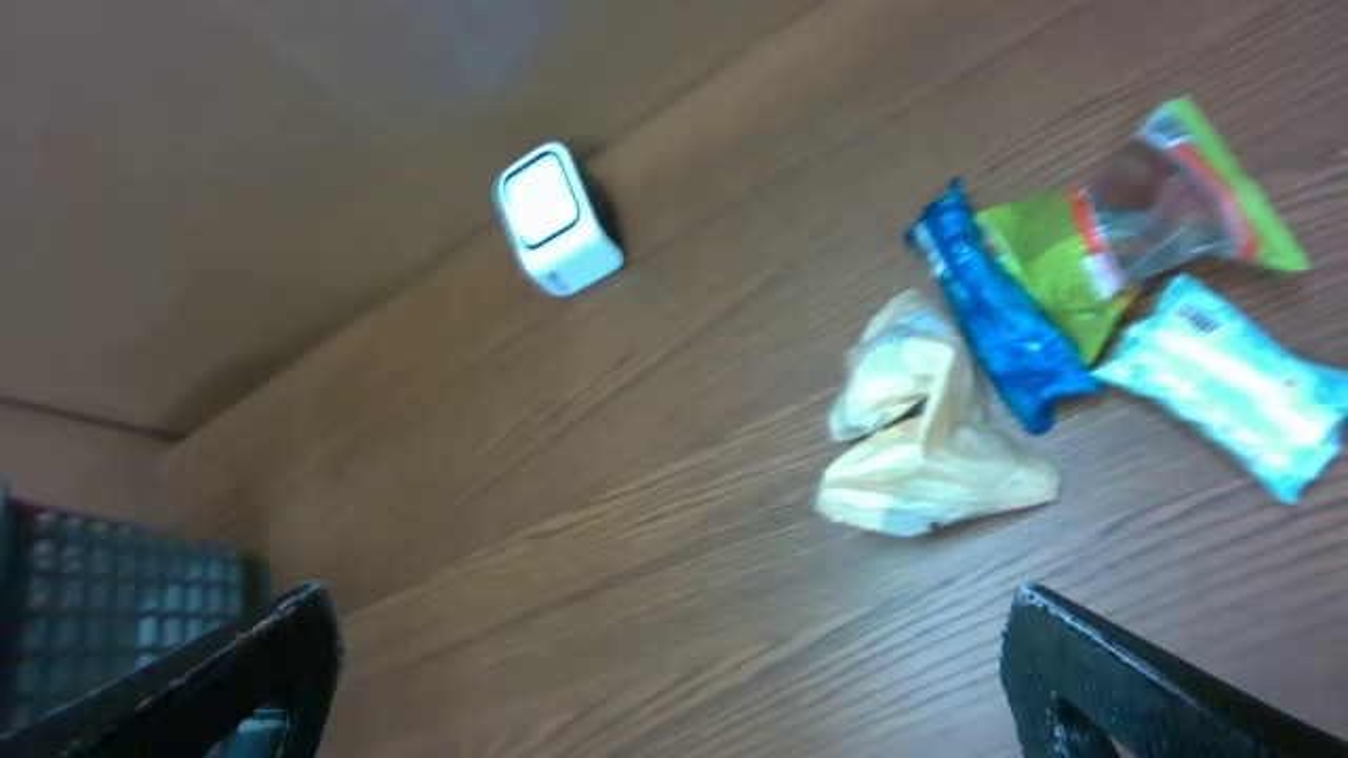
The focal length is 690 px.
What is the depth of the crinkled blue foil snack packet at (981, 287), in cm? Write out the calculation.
Physical span: about 16.8 cm
Opposite edges: (927, 205), (1056, 400)
Apparent span = sqrt((1056 - 927)^2 + (400 - 205)^2) = 234 px
Depth = focal length * physical span / apparent span = 690 * 16.8 / 234 = 49.5 cm
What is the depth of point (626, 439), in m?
0.63
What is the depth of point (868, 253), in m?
0.56
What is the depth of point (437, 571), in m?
0.69
